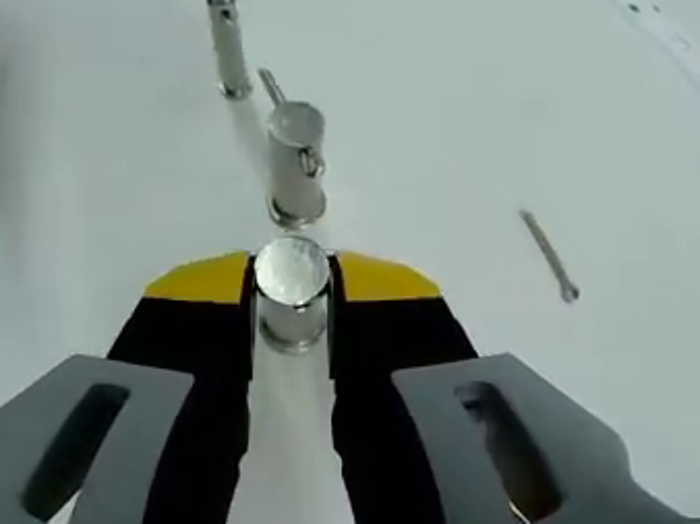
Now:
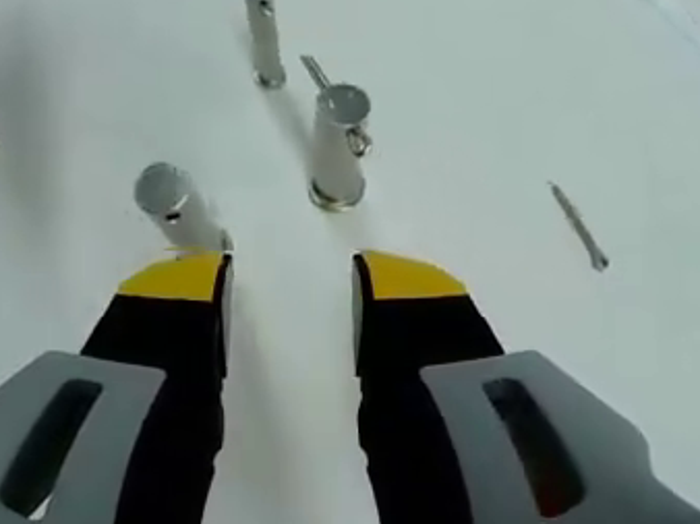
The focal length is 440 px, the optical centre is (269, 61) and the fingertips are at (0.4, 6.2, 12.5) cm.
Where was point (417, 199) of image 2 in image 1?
[380, 218]
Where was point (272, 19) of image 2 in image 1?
[234, 29]
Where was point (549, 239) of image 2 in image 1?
[519, 264]
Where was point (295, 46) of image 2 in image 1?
[263, 57]
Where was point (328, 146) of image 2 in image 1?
[281, 164]
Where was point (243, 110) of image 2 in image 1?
[208, 121]
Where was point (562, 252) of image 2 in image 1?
[532, 279]
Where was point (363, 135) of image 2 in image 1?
[315, 156]
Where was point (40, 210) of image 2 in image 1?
[7, 214]
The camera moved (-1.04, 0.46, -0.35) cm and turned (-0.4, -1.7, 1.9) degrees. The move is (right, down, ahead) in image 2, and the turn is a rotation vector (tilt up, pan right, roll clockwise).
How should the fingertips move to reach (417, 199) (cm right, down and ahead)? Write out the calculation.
Same point in image 1: (380, 218)
Lens distortion: too large to triangulate
Depth by eye ≈ 18.7 cm
Right of the camera ≈ 6.8 cm
Down from the camera ≈ 6.4 cm
From the fingertips = (right, down, depth) − fingertips = (6.8, 6.4, 18.7) − (0.4, 6.2, 12.5) = (6.4, 0.2, 6.2) cm
If I closed now, would that point be between the fingertips? no
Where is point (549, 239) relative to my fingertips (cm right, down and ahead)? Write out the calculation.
Same point in image 1: (519, 264)
Lens distortion: noticeable, but triangulation still works here
Without the rotation = (519, 264) rotated by (0.4, 1.7, -1.9) degrees = (542, 255)
Disparity in y = 255 − 239 = 16 px
Pixels from centre = 255 − 61 = 194 px
Depth = (focal length × move down − pixels from centre × move ahead) / disparity = (440 × 0.46 − 194 × (-0.35)) / 16 = (202.4 − (-67.9)) / 16 = 270.3 / 16 = 16.9 cm
Right of the camera ≈ 13.6 cm
Down from the camera ≈ 8.7 cm
From the fingertips = (right, down, depth) − fingertips = (13.6, 8.7, 16.9) − (0.4, 6.2, 12.5) = (13.2, 2.5, 4.4) cm
If I closed now, would that point be between the fingertips? no
